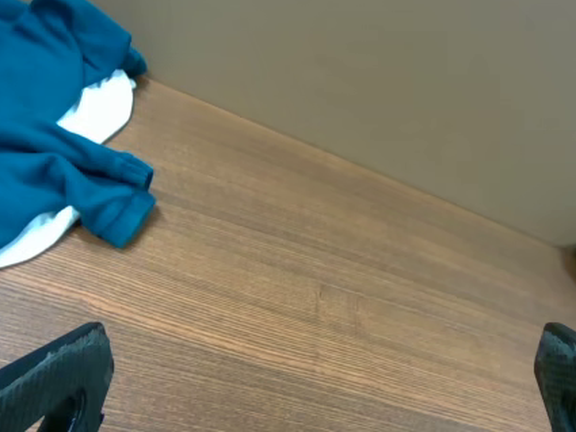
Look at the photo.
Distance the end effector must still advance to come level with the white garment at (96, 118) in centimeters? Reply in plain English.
34.4 cm or so.
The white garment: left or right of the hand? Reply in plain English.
Left, no doubt.
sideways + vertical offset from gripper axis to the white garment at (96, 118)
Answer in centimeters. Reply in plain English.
Move the gripper 22.6 cm to the left and 5.4 cm down.
